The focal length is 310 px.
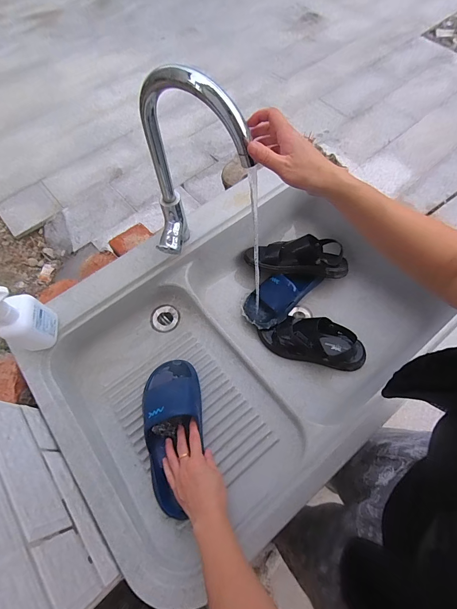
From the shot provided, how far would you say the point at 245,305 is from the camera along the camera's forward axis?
0.762 metres

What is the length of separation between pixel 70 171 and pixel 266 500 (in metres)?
1.843

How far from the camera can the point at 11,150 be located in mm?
1757

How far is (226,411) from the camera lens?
0.560m

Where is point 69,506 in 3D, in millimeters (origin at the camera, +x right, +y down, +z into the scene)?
(-220, 279, 428)

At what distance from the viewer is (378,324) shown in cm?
73.7

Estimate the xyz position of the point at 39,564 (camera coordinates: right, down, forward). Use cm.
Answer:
(-19.5, 26.8, 32.0)

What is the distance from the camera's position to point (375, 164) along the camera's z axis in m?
1.711

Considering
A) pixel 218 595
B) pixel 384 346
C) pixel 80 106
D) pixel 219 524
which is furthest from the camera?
pixel 80 106

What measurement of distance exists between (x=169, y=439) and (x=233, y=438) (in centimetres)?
10.8

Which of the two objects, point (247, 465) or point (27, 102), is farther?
point (27, 102)

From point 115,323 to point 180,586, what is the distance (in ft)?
1.495

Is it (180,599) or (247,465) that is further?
(247,465)

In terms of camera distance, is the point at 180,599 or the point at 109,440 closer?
the point at 180,599

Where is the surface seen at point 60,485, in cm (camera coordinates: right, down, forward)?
(-24.0, 26.0, 44.4)

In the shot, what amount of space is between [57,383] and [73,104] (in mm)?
2022

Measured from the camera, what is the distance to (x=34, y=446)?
450 millimetres

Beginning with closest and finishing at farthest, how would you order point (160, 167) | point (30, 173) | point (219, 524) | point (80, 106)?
1. point (219, 524)
2. point (160, 167)
3. point (30, 173)
4. point (80, 106)

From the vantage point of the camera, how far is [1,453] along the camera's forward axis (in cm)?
37.6

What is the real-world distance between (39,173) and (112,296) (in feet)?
5.119

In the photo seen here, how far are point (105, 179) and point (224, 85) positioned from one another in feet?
3.453

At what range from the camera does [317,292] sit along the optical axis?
83.3cm

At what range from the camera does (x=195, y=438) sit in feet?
1.647
